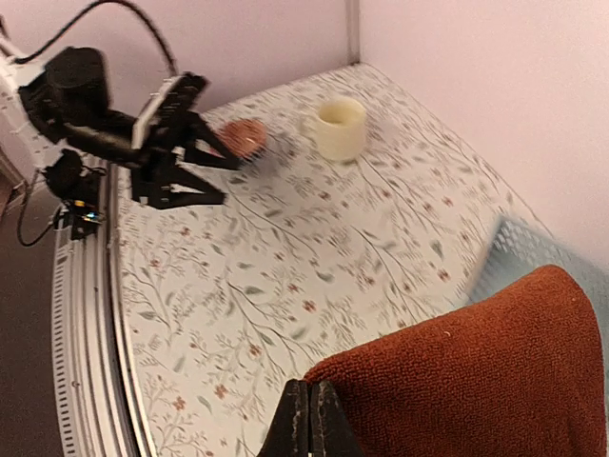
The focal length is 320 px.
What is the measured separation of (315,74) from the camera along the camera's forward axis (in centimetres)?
86.1

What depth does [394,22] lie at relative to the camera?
0.627 meters

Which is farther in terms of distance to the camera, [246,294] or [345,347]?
[246,294]

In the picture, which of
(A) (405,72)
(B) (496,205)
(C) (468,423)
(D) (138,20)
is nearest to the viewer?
(C) (468,423)

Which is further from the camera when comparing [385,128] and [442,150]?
[385,128]

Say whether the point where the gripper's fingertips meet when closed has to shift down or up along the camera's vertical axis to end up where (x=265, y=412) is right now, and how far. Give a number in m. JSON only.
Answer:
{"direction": "down", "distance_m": 0.180}

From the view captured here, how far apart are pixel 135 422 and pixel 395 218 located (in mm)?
504

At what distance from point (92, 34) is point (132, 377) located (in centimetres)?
69.6

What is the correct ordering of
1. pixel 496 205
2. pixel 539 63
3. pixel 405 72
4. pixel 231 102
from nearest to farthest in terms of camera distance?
pixel 539 63
pixel 496 205
pixel 405 72
pixel 231 102

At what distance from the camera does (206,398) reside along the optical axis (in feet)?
1.225

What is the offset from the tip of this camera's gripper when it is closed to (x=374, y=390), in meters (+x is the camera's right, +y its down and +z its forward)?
(0.021, 0.002, 0.003)

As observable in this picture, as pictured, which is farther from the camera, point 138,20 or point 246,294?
point 138,20

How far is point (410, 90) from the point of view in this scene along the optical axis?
2.311ft

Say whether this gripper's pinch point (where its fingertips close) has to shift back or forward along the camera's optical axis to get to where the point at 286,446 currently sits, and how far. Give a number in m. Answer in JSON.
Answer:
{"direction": "back", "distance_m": 0.034}

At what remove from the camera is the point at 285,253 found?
494 mm

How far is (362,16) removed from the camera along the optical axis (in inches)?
28.84

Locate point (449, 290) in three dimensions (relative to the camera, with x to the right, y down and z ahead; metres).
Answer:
(0.205, 0.091, 0.426)

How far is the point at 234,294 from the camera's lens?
0.461 meters

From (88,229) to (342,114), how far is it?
1.846 feet

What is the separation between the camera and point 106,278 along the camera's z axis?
1.639 ft

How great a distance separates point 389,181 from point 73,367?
63.0 cm

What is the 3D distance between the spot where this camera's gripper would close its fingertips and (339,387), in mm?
9

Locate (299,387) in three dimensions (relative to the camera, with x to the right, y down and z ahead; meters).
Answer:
(-0.002, 0.046, 0.085)

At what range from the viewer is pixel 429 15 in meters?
0.517

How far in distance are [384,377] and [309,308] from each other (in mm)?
345

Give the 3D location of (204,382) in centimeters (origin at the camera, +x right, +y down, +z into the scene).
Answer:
(-13.7, 20.9, 38.7)

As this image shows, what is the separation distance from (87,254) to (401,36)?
0.817 m
